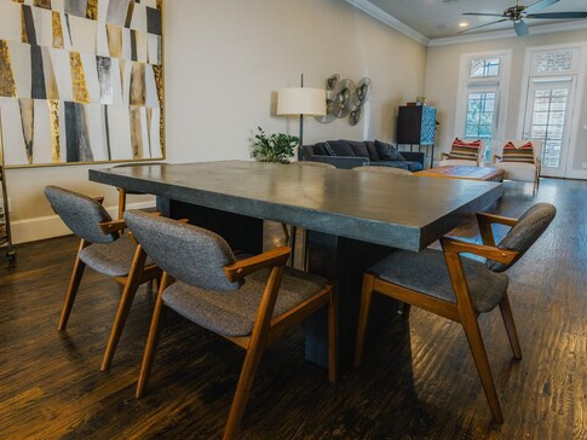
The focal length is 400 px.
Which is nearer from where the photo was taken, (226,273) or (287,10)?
(226,273)

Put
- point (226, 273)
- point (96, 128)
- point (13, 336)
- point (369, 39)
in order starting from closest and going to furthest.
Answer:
point (226, 273), point (13, 336), point (96, 128), point (369, 39)

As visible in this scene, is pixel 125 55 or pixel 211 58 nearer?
pixel 125 55

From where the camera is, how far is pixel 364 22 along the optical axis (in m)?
6.73

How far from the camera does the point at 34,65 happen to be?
2.96 m

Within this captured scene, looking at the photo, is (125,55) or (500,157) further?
(500,157)

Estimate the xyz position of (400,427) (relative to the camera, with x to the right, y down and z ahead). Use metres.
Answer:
(0.34, 0.66, 1.26)

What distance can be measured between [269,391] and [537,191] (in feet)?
21.0

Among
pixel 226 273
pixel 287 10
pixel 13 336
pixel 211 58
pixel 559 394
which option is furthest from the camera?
pixel 287 10

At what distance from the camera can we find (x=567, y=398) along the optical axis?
4.62ft

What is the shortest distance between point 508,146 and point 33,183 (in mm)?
6718

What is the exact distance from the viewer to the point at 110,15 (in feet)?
10.9

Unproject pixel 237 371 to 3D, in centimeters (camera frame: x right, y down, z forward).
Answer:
(-21, 58, 154)

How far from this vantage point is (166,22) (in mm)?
3778

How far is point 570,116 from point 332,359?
8635 millimetres

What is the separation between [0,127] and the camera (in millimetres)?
2864

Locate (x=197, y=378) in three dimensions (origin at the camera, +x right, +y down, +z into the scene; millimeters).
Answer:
(-354, 590, 1501)

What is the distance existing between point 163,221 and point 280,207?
1.14 feet

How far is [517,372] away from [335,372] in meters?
0.73

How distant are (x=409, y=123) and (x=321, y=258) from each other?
7.21 m

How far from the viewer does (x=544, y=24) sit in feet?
25.1

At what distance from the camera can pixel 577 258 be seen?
119 inches

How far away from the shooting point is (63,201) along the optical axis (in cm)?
148
